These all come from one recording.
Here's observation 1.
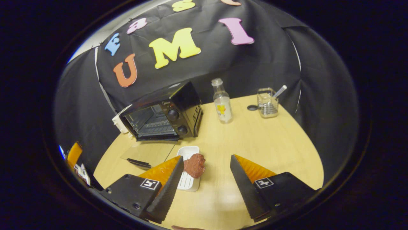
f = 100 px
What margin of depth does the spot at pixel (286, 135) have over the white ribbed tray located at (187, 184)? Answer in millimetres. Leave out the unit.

45

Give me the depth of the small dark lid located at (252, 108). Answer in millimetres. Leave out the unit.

487

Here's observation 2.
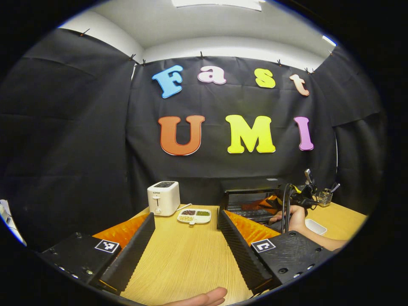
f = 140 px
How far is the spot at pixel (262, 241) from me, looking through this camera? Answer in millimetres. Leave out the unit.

66

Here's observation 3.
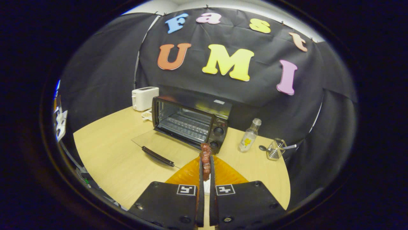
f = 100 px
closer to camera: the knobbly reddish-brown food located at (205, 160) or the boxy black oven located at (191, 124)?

knobbly reddish-brown food

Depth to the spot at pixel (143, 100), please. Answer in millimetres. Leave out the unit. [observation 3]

638

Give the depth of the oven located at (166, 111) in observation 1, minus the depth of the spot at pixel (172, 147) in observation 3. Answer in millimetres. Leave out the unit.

-97

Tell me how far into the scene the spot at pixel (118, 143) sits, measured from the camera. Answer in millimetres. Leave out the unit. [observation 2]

724

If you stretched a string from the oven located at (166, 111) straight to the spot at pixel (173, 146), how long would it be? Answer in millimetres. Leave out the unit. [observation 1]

170

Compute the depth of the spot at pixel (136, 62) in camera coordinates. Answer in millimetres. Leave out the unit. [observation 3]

642

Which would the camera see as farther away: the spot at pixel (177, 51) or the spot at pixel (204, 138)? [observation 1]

spot at pixel (177, 51)

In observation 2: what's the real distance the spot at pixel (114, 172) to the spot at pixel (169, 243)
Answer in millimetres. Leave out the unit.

591

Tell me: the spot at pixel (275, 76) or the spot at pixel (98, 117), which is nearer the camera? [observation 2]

spot at pixel (98, 117)

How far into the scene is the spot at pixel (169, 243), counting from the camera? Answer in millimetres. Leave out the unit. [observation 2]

347

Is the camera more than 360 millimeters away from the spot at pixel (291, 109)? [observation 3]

Yes.

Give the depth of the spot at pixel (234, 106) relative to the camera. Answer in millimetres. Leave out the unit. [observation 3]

716

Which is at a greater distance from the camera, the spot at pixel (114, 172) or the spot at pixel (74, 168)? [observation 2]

spot at pixel (114, 172)

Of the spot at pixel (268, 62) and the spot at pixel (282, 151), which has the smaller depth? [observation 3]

spot at pixel (282, 151)

